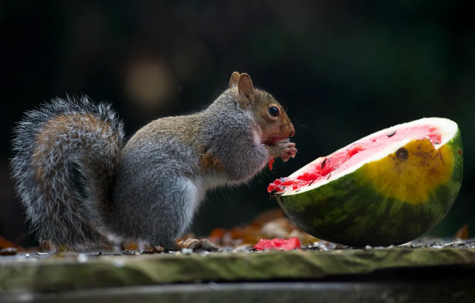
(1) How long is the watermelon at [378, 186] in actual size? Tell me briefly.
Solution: 0.16 meters end to end.
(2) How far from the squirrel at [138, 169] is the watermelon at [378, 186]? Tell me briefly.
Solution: approx 0.23 meters
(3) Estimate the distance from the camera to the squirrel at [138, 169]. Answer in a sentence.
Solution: The depth is 0.66 meters.
